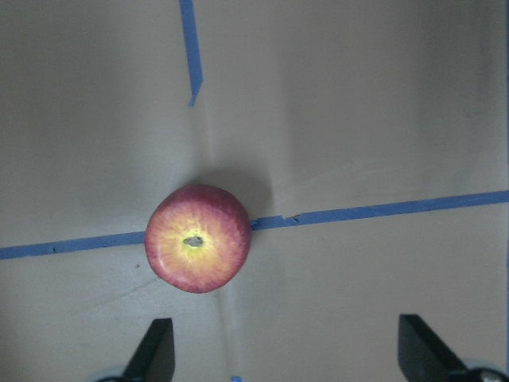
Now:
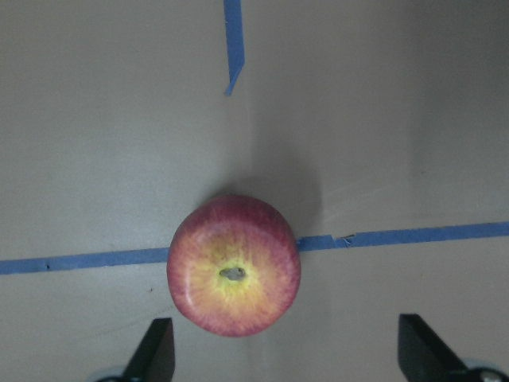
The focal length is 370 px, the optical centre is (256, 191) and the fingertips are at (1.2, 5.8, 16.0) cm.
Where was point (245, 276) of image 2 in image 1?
[202, 243]
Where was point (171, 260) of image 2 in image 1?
[147, 233]
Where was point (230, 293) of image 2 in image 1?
[191, 256]
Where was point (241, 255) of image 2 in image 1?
[198, 227]
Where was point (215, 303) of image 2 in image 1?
[181, 264]
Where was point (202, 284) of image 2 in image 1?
[170, 249]
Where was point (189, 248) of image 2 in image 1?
[159, 222]
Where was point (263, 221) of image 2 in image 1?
[216, 201]
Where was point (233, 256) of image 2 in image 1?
[192, 228]
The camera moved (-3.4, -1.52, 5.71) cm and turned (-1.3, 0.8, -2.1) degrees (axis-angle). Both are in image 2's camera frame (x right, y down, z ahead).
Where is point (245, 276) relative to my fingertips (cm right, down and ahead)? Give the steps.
Same point in image 1: (202, 243)
Lens distortion: small
Without the rotation = (202, 243) rotated by (1.3, -0.8, 2.1) degrees = (195, 232)
Disparity in x = 195 - 245 = -50 px
Pixels from centre = 195 - 256 = -61 px
Depth = (focal length * move right - pixels from centre * move ahead) / disparity = (370 * (-3.4) - (-61) * 5.71) / (-50) = (-1258 - (-348.31)) / (-50) = -909.69 / (-50) = 18.2 cm
Right of the camera = (x - centre x) * depth / focal length = (245 - 256) * 18.2 / 370 = -0.5 cm
Down from the camera = (y - centre y) * depth / focal length = (276 - 191) * 18.2 / 370 = 4.2 cm
Offset = (right, down, depth) - fingertips = (-0.5, 4.2, 18.2) - (1.2, 5.8, 16.0) = (-1.7, -1.6, 2.2) cm
Between the fingers? no
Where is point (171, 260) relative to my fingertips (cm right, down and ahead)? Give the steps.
Same point in image 1: (147, 233)
Lens distortion: small
Without the rotation = (147, 233) rotated by (1.3, -0.8, 2.1) degrees = (140, 221)
Disparity in y = 221 - 260 = -39 px
Pixels from centre = 221 - 191 = 30 px
Depth = (focal length * move down - pixels from centre * move ahead) / disparity = (370 * (-1.52) - 30 * 5.71) / (-39) = (-562.4 - 171.3) / (-39) = -733.7 / (-39) = 18.8 cm
Right of the camera = (x - centre x) * depth / focal length = (171 - 256) * 18.8 / 370 = -4.3 cm
Down from the camera = (y - centre y) * depth / focal length = (260 - 191) * 18.8 / 370 = 3.5 cm
Offset = (right, down, depth) - fingertips = (-4.3, 3.5, 18.8) - (1.2, 5.8, 16.0) = (-5.5, -2.3, 2.8) cm
Between the fingers? no
